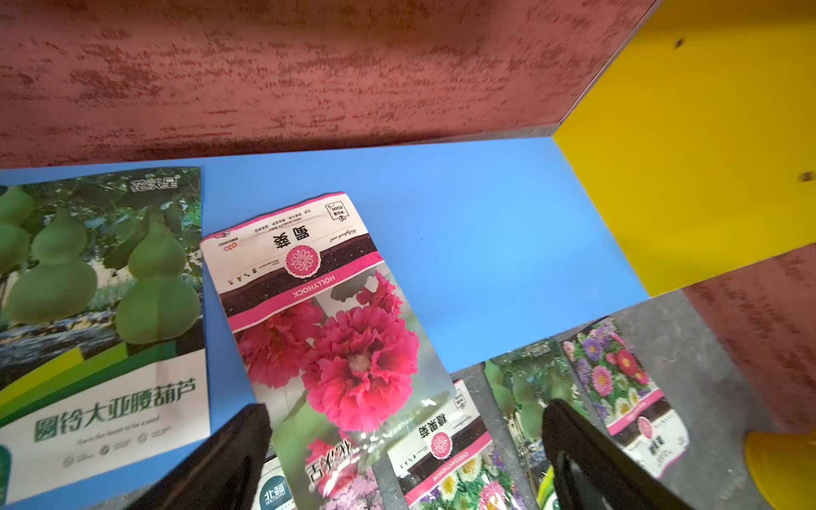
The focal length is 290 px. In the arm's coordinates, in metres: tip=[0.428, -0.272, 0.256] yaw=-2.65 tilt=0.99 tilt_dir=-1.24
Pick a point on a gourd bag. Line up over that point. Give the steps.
Gourd bag: at (101, 309)
Where the gripper would land: (368, 418)
Error right in the picture: about -0.159 m
Error up in the picture: about 0.052 m
Picture right, in the arm's axes = (cos(yaw), sin(yaw)) = (cos(-2.65), sin(-2.65)) = (-0.882, -0.472)
Picture up, in the arm's axes = (-sin(yaw), cos(yaw)) = (0.472, -0.882)
Move = error right * picture right + error up * picture up = -0.159 * (-0.882, -0.472) + 0.052 * (0.472, -0.882) = (0.165, 0.029) m
New position = tip + move = (0.428, -0.272) + (0.165, 0.029) = (0.593, -0.243) m
Length of the move = sqrt(0.165^2 + 0.029^2) = 0.168 m
Already lined up (within 0.02 m)? 0.168 >= 0.02, so no
